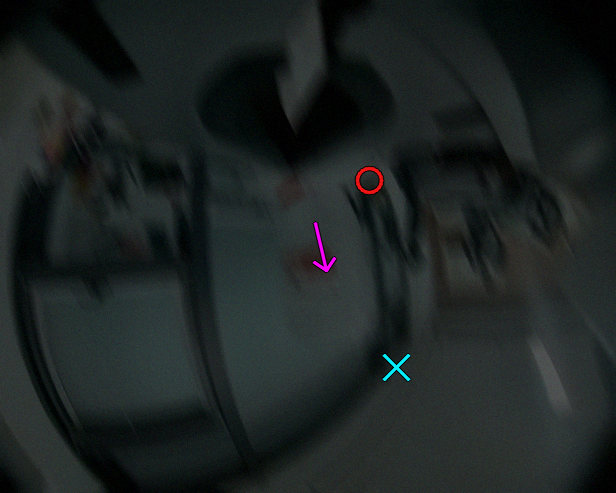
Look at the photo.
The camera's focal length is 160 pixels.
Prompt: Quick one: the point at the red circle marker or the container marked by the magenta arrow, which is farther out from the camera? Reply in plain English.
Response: Between the container marked by the magenta arrow and the point at the red circle marker, the object deeper in the scene is the point at the red circle marker.

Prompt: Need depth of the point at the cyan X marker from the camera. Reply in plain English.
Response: The point at the cyan X marker appears at a camera distance of 174.4 cm.

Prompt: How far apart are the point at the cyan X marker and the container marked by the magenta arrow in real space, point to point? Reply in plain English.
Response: The vector from the point at the cyan X marker to the container marked by the magenta arrow has a length of 236.3 cm.

